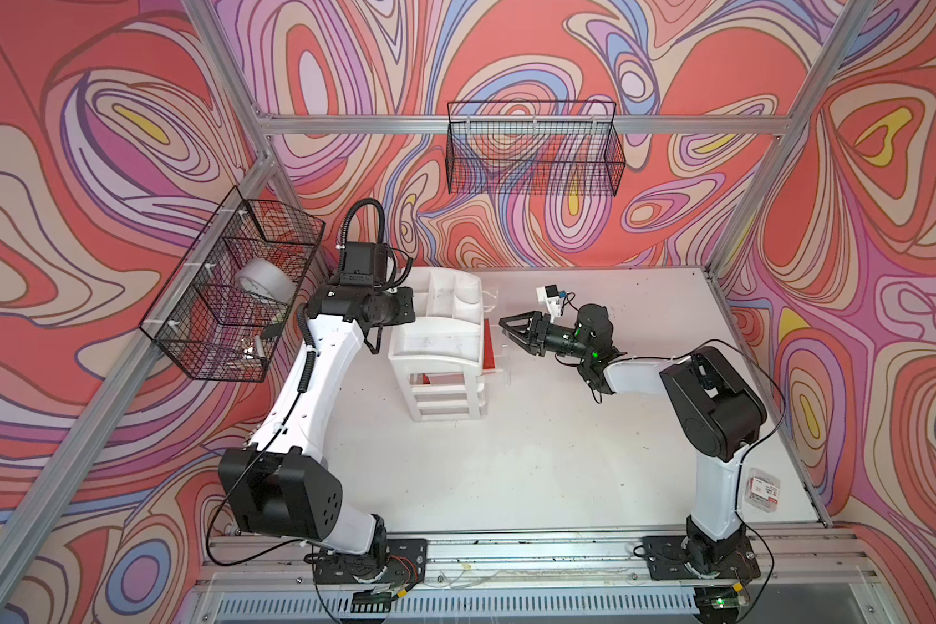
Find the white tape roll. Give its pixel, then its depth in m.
(263, 279), 0.749 m
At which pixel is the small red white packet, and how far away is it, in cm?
(763, 488), 81.1 cm
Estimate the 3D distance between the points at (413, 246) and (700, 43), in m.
0.838
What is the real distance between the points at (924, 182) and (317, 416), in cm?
94.9
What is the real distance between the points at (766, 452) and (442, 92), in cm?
106.6
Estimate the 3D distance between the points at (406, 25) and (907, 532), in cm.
126.6
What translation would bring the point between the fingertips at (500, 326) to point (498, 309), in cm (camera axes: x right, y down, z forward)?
-0.4, -3.8, 8.4
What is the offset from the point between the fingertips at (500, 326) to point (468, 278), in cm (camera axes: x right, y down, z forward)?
-7.0, -10.6, 2.1
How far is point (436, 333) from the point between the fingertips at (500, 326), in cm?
13.5
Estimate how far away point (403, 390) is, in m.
0.819
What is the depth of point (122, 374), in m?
0.582
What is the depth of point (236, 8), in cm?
75.5
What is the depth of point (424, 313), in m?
0.801
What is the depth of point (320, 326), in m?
0.518
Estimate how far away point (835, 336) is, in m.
0.808
